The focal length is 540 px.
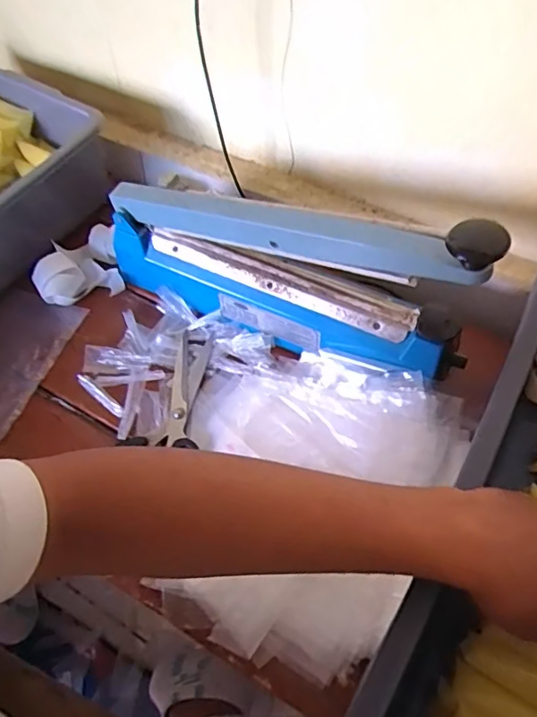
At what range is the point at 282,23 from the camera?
0.55 metres

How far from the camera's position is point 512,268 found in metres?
0.59

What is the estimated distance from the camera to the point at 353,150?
2.062ft

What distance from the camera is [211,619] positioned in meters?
0.47

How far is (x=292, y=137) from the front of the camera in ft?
2.16

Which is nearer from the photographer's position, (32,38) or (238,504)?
(238,504)

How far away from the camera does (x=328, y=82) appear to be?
23.34 inches

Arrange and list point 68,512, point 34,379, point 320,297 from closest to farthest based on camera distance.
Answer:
point 68,512
point 320,297
point 34,379

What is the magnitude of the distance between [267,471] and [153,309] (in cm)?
36.9

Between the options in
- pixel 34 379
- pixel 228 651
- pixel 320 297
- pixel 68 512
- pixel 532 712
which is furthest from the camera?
pixel 34 379

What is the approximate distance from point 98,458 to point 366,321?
0.30 metres

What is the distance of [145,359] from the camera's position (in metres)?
0.61

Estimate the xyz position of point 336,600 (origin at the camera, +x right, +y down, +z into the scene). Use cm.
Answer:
(5.8, 20.8, 46.5)

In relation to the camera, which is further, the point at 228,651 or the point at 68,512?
the point at 228,651

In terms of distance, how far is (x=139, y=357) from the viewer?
0.62 metres

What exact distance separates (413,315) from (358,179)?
218mm

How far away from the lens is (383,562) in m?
0.33

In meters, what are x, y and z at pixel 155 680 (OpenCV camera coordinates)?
(-0.139, 0.396, 0.667)

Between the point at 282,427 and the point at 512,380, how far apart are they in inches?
9.07

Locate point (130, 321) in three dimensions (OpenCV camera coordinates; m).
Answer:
(-0.162, -0.043, 0.634)

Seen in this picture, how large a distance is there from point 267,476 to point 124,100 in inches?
24.97

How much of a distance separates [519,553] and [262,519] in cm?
15.1
